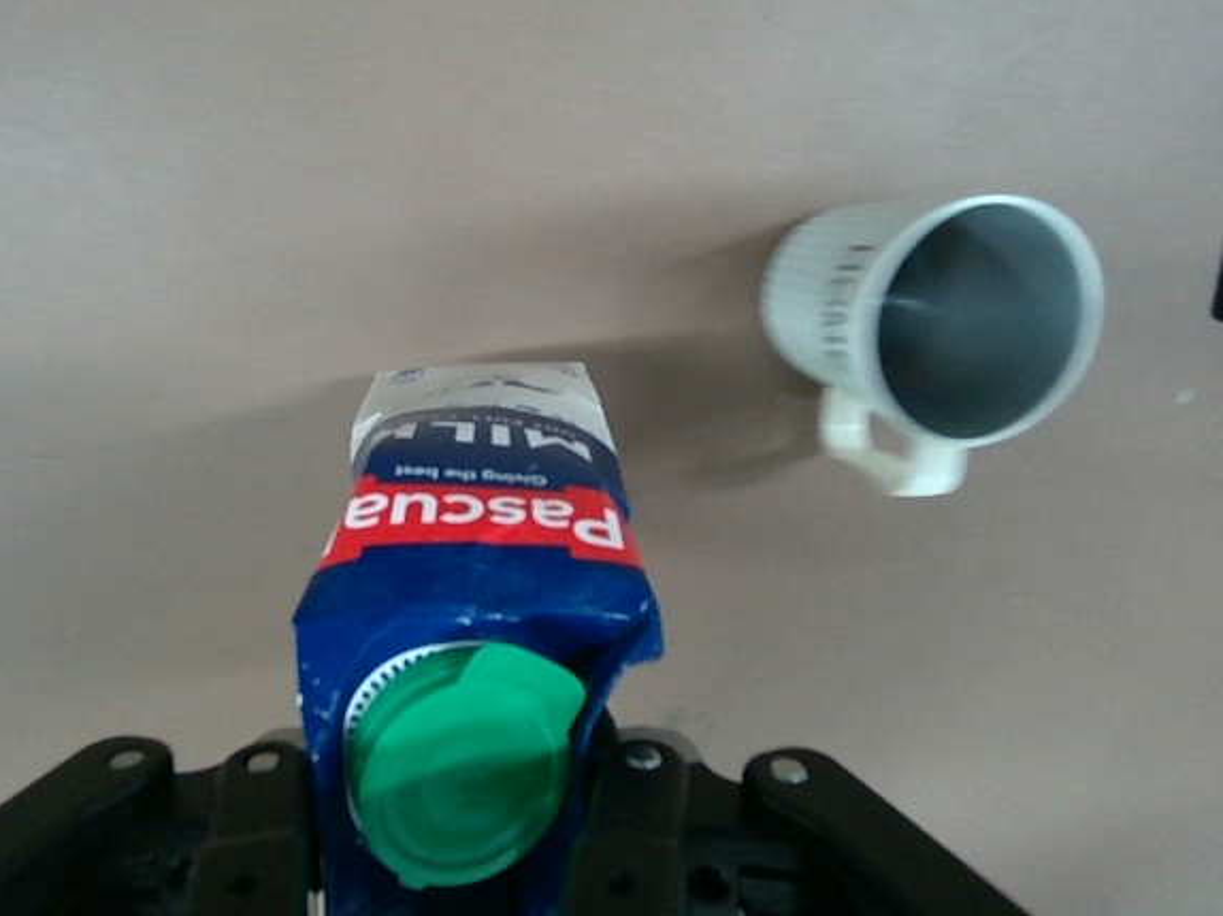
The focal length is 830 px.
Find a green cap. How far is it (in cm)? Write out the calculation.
Position in the image: (459, 755)
Edges: (348, 765), (567, 765)
Size in the image = 567 − 348 = 219 px
True size ≈ 2.9 cm
Depth = focal length × true size ÷ size in the image = 830 × 2.9 ÷ 219 = 11.0 cm
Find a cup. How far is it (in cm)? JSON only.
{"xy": [947, 320], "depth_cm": 34.4}
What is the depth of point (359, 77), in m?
0.323
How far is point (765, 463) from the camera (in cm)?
37.6
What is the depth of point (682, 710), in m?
0.403
